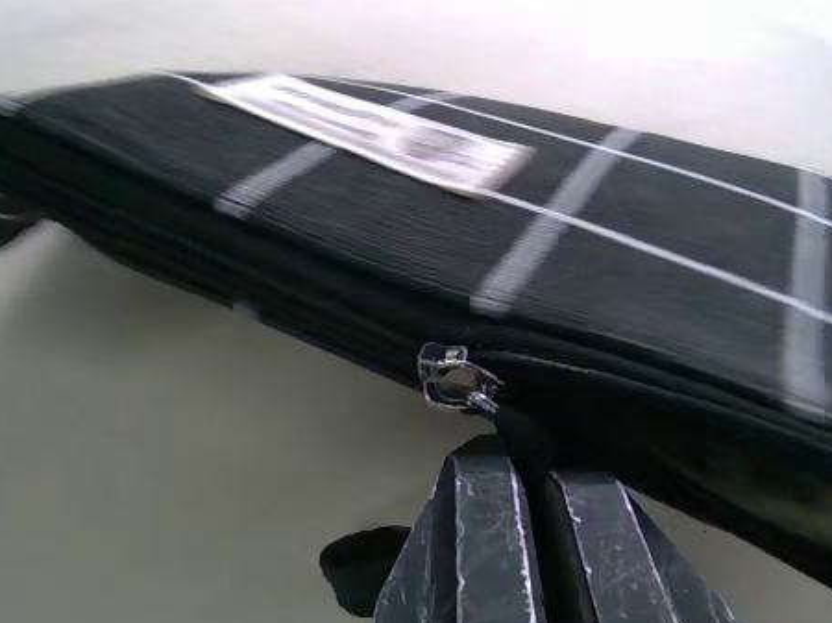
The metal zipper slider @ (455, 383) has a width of 1.1 centimeters.
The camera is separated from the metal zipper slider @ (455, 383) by 10.1 centimeters.
